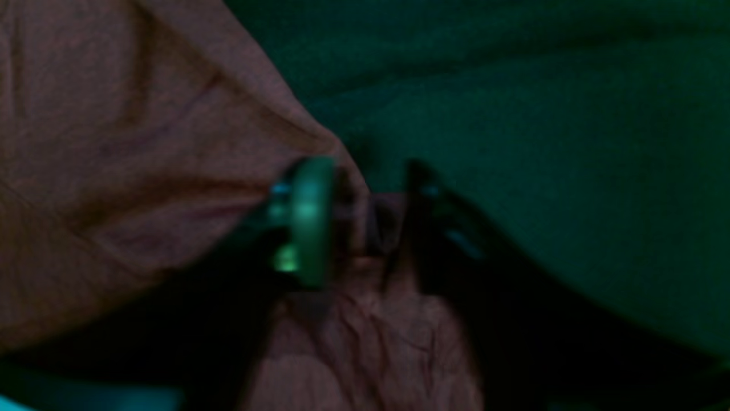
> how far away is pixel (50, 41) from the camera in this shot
Depth: 12.0 cm.
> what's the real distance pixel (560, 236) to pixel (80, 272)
~21.4 cm
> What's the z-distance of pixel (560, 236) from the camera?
I'd say 15.1 cm.
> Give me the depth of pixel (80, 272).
Roughly 12.8 cm from the viewpoint.
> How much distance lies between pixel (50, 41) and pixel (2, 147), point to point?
I get 4.6 cm.
